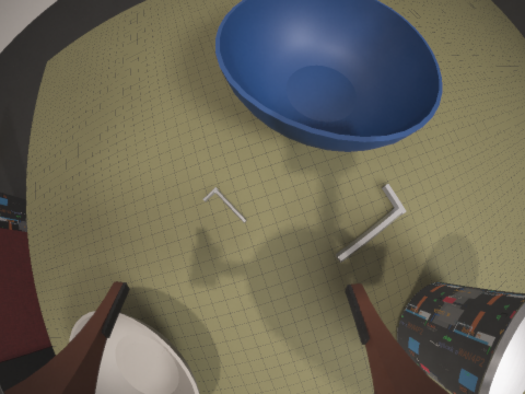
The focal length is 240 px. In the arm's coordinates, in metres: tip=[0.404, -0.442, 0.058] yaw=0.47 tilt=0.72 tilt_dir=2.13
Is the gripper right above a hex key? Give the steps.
Hex key: pixel (225, 201)
Going straight down, the gripper lands at: (250, 272)
Offset right in the image ≈ -0.018 m
Offset up in the image ≈ 0.054 m
Image right, in the arm's axes = (cos(yaw), sin(yaw)) = (cos(0.47), sin(0.47)) = (0.892, 0.453)
Image up, in the arm's axes = (-sin(yaw), cos(yaw)) = (-0.453, 0.892)
Move = offset right × image right + offset up × image up = -0.018 × (0.892, 0.453) + 0.054 × (-0.453, 0.892) = (-0.041, 0.040) m
Goal = tip + move = (0.404, -0.442) + (-0.041, 0.040) = (0.363, -0.402) m
Length of the move = √((-0.041)² + 0.040²) = 0.057 m
Lined up (within 0.02 m)? 0.057 ≥ 0.02, so no
